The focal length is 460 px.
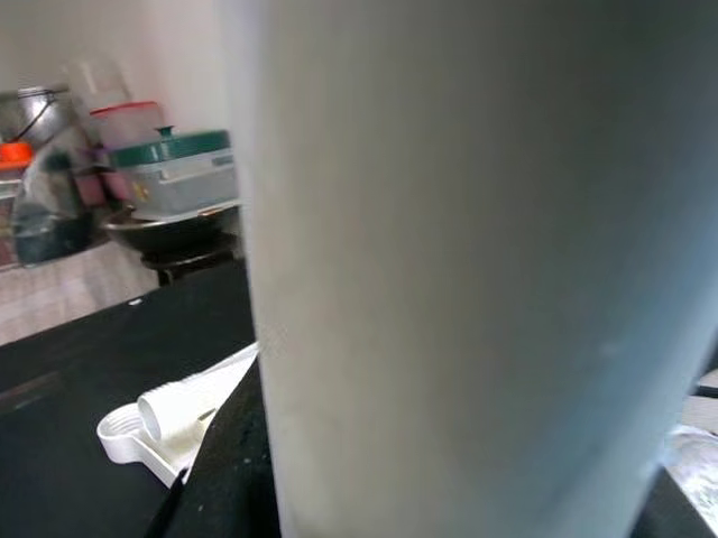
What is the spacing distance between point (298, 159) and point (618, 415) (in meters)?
0.06

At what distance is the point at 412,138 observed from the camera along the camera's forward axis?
60 millimetres

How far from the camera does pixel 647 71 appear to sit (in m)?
0.05

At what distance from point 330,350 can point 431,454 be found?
2.2cm

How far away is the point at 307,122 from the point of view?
0.06 m

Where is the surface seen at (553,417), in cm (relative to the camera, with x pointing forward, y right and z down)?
(6.8, 2.9, 2.3)

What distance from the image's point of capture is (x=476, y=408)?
0.223 ft

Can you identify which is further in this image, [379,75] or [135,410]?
[135,410]

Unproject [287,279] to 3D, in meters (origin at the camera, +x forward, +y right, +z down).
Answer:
(0.071, -0.011, 0.002)

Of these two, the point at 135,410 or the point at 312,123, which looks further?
the point at 135,410

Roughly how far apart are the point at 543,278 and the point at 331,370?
34 mm

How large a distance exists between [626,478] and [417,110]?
6.4 cm

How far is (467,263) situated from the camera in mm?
64

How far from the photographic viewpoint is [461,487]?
6.9cm

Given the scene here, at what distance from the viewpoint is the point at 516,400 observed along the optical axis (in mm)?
68

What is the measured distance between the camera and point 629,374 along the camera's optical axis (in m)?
0.07

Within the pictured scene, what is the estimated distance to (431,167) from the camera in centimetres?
6.1

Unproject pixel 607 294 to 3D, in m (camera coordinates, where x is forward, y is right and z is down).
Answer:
(0.064, 0.035, 0.004)
